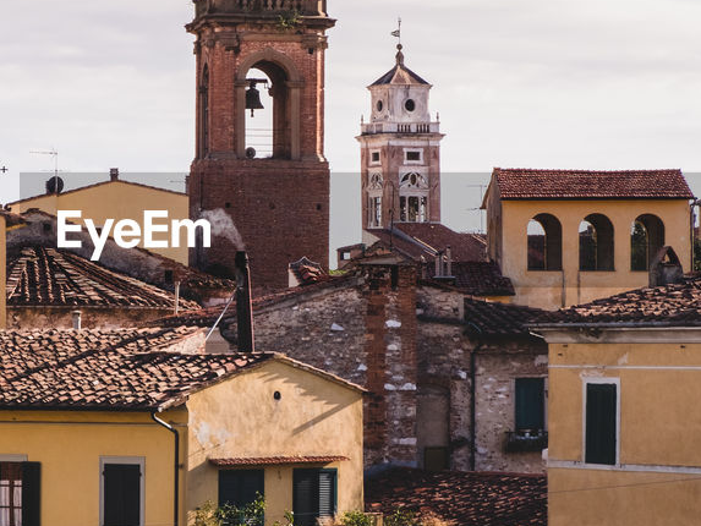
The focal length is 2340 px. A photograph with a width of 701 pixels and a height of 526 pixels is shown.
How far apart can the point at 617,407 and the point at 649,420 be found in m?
0.66

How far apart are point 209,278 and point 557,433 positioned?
27406 mm

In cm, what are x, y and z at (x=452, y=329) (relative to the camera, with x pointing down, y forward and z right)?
(141, 4969, 214)

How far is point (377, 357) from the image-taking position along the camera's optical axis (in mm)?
48346

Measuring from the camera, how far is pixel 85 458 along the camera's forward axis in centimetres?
3632

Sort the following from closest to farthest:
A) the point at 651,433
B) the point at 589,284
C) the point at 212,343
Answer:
the point at 651,433, the point at 212,343, the point at 589,284

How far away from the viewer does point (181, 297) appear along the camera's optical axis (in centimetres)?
5880

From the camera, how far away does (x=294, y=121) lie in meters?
71.6

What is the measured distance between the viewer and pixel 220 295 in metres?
60.1

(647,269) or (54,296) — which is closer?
(54,296)

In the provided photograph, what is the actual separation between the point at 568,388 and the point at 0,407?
347 inches

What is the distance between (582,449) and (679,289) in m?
2.78

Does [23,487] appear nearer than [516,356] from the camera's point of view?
Yes

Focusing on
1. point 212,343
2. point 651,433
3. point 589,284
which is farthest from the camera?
point 589,284

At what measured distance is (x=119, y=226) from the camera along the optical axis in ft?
238

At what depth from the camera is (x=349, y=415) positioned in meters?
39.8

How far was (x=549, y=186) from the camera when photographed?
2754 inches

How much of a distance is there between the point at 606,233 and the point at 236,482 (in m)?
34.7

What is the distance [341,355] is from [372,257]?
83.2 inches

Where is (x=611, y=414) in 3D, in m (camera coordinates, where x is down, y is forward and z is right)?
(2.20, 34.41, 3.80)

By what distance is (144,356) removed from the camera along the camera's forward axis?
3883 centimetres

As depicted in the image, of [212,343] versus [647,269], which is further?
[647,269]

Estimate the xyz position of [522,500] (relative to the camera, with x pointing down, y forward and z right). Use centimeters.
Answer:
(404, 4006, 293)
